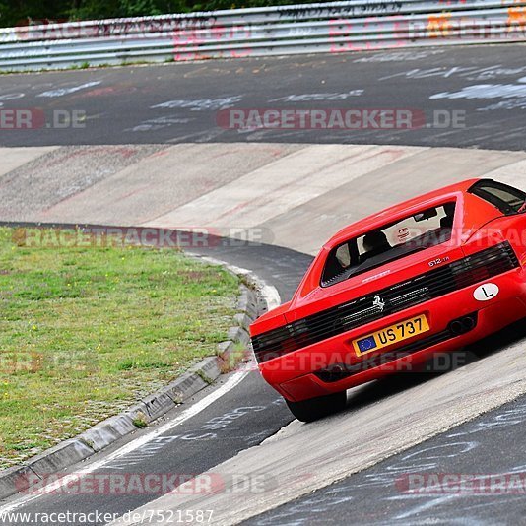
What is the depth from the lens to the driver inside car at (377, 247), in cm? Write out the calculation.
Opposite edges: (360, 257), (390, 244)
Actual size across the line of sight ~ 23.8 cm
Size in the image = sqrt((390 - 360)**2 + (257 - 244)**2) = 33 px
Focal length ~ 2490 px
Distance from the camera = focal length * actual size / size in the image = 2490 * 23.8 / 33 = 1795.8 cm
